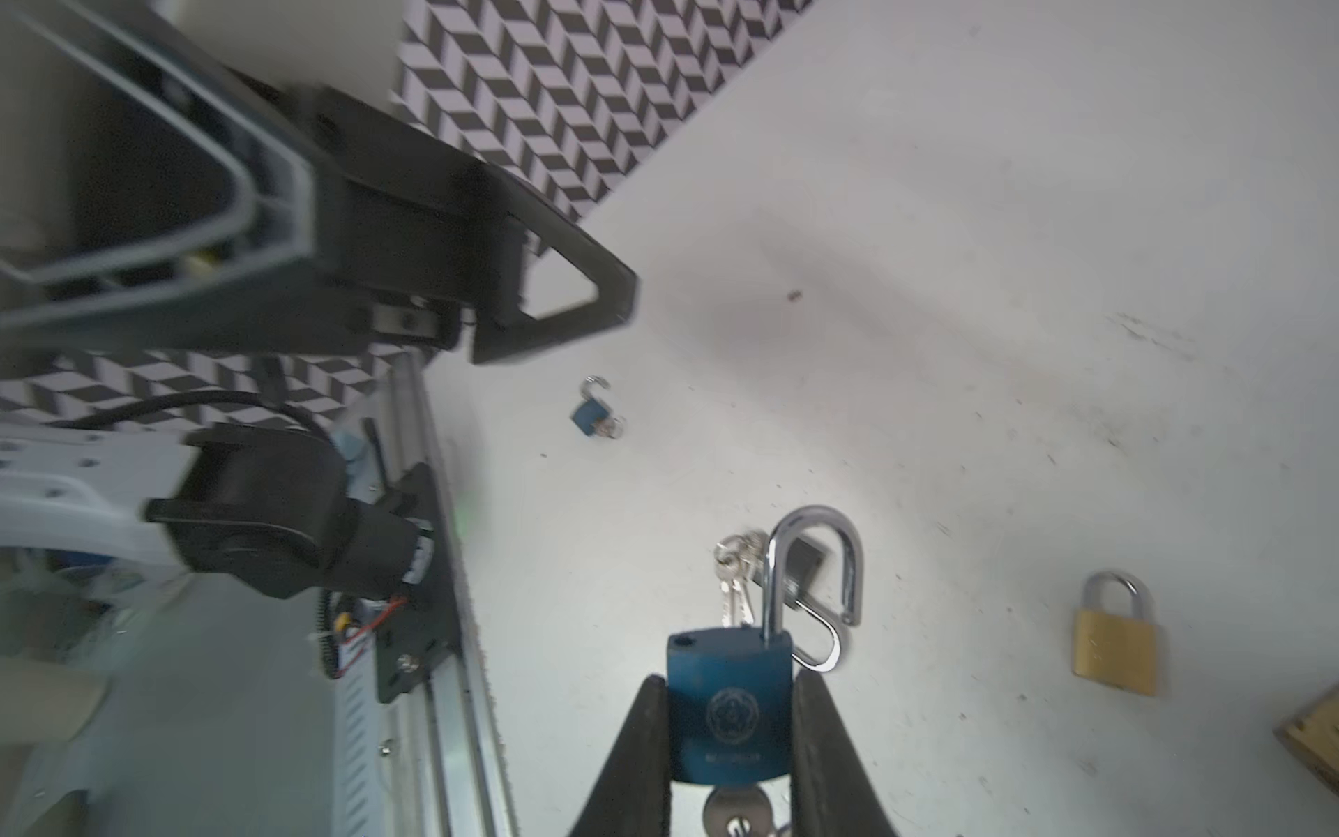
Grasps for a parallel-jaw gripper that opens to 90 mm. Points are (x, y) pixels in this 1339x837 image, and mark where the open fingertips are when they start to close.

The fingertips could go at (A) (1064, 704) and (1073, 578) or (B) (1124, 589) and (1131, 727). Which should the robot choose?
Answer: B

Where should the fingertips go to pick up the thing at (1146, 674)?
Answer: [[1116, 579], [1121, 735]]

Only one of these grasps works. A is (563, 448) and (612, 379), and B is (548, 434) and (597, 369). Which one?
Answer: A

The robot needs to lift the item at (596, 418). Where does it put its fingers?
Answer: [[572, 439], [612, 391]]

